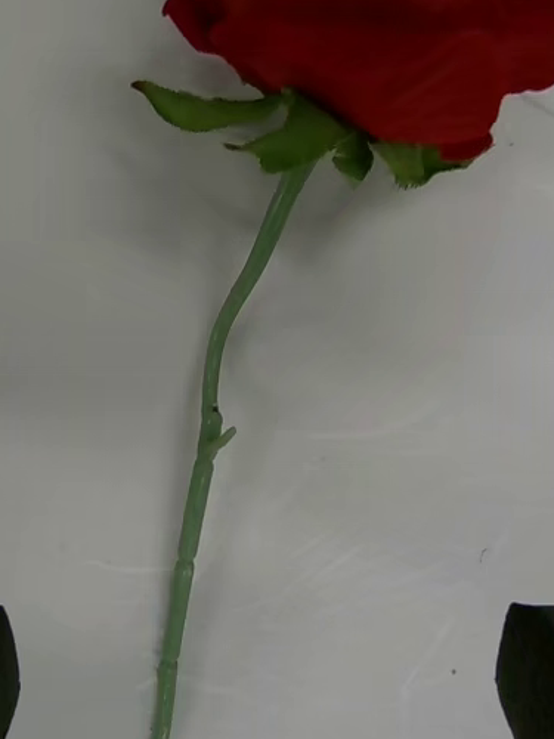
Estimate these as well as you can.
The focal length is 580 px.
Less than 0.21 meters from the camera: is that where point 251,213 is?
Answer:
yes
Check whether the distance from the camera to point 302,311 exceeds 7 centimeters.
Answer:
yes
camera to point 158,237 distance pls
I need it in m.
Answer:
About 0.152 meters from the camera.
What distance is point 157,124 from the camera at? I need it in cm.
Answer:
14.7 centimeters.
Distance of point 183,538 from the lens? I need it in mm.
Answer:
About 169 millimeters.
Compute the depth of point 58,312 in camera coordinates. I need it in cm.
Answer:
Estimated at 15.2 centimeters.
